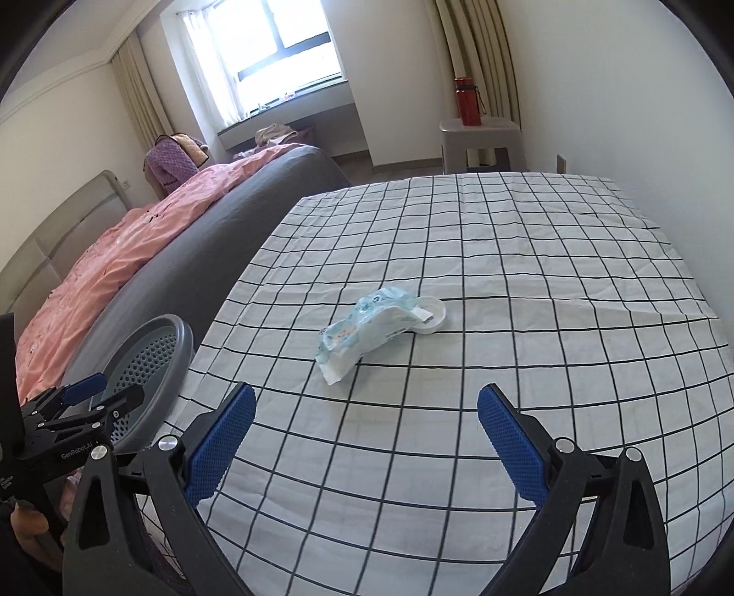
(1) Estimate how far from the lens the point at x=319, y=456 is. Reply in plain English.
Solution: The depth of the point at x=319, y=456 is 7.9 inches.
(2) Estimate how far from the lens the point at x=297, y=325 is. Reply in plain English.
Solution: The depth of the point at x=297, y=325 is 12.5 inches.
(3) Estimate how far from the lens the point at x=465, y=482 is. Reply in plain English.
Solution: The depth of the point at x=465, y=482 is 6.2 inches.
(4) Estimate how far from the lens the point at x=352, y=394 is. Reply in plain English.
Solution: The depth of the point at x=352, y=394 is 9.3 inches.
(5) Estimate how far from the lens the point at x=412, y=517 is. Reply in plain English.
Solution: The depth of the point at x=412, y=517 is 5.9 inches.
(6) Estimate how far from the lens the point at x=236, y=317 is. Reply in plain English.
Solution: The depth of the point at x=236, y=317 is 14.0 inches.
